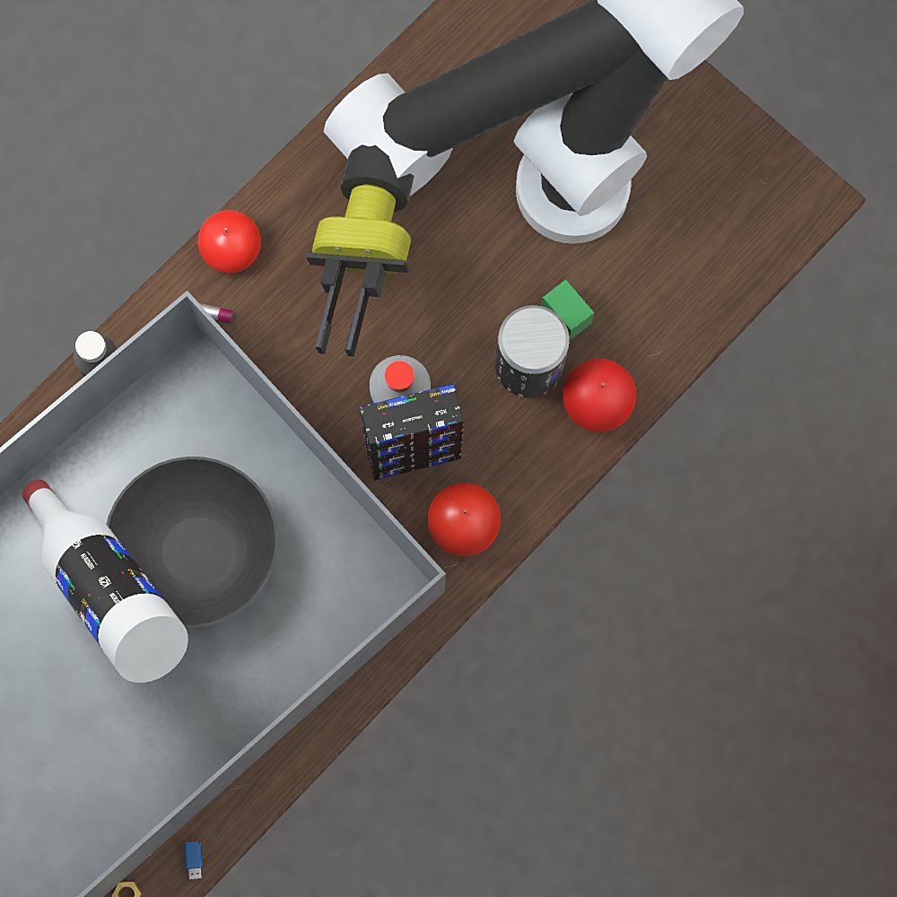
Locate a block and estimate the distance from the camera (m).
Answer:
[569,308], 2.209 m

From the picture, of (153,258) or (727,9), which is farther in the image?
(153,258)

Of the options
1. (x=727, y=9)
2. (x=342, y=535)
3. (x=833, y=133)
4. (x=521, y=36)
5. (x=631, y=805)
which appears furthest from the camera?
(x=833, y=133)

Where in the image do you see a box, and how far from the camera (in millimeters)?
(413, 431), 2045 millimeters

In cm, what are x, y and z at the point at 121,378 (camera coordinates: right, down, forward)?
(-34.8, -7.5, 218.4)

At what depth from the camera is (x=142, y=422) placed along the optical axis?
2.22m

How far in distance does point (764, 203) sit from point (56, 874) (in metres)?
1.05

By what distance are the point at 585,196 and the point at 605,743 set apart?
105.2 centimetres

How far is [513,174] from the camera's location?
228.9 cm

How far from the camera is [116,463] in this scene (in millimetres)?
2208

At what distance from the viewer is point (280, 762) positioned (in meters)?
2.14

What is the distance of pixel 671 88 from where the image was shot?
231.4 cm

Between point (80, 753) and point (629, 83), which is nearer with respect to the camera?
point (629, 83)

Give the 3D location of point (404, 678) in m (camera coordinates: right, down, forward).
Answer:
(-0.046, 0.242, 2.162)

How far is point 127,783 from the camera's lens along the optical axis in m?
2.13

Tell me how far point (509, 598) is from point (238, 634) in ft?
2.81

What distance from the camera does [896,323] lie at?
306.3 centimetres

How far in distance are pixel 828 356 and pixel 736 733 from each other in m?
0.58

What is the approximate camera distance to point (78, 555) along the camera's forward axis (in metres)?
2.03
